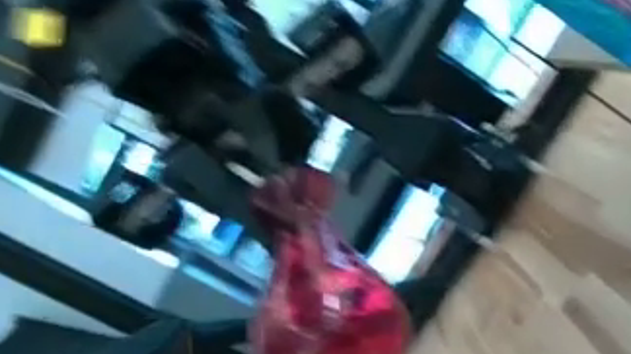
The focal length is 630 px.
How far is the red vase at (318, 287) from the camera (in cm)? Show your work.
True size ≈ 5.6 cm
Opposite edges: (250, 326), (364, 262)
Size in the image = √((364 - 250)² + (326 - 262)²) = 131 px
Depth = focal length · true size / size in the image = 630 · 5.6 / 131 = 26.9 cm
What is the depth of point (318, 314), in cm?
25.6
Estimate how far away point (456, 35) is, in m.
1.151
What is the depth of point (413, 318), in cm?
82.1
